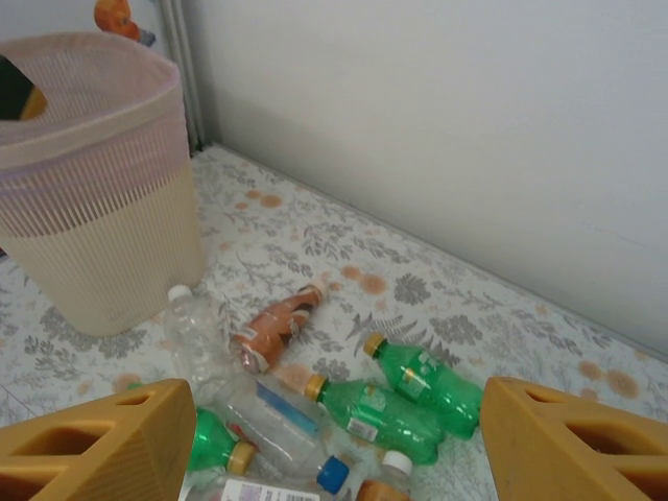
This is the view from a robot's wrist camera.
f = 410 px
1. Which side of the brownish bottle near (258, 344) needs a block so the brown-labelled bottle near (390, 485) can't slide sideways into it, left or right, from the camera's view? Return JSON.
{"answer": "right"}
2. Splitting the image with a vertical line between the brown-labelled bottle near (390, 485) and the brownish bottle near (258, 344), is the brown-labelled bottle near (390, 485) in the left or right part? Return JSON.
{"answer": "right"}
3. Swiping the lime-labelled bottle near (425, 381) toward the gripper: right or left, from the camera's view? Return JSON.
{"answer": "left"}
